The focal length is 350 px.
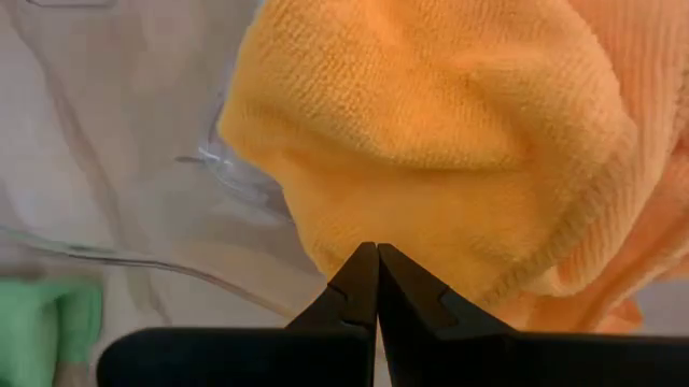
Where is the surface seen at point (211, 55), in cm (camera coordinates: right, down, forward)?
(-6.5, -6.8, 16.9)

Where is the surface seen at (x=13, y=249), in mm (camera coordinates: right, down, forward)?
(-163, 27, 170)

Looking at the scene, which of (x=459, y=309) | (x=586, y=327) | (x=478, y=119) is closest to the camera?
(x=459, y=309)

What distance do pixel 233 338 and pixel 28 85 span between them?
0.671 ft

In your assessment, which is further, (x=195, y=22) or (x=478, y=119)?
(x=195, y=22)

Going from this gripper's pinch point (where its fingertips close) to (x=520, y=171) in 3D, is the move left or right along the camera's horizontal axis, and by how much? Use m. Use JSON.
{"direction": "right", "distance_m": 0.039}

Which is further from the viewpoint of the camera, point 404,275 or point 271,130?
point 271,130

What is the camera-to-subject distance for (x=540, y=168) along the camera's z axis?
0.096 meters

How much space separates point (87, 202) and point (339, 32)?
154mm

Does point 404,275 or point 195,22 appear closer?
point 404,275

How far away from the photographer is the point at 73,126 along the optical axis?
0.168m

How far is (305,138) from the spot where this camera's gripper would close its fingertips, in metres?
0.044

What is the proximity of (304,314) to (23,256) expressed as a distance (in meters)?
0.185

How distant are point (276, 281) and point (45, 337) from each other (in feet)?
0.334

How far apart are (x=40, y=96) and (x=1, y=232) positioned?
70 mm

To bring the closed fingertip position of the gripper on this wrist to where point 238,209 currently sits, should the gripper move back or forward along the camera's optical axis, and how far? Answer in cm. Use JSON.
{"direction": "forward", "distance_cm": 6.4}

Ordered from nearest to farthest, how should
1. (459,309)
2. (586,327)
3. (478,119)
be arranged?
(459,309) < (478,119) < (586,327)

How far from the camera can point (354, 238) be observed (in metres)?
0.113

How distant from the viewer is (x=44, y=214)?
169 mm

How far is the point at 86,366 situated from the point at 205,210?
0.098m

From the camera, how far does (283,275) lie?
175mm

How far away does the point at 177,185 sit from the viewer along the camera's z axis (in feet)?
0.562

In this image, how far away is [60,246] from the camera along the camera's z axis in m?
0.171

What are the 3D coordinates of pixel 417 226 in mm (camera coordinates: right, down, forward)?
(22, 10, 106)

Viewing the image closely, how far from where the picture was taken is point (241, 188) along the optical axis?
0.566 feet

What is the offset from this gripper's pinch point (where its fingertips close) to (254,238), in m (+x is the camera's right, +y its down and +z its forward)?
(-0.056, 0.003, 0.065)

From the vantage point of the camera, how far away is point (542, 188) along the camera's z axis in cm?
9.7
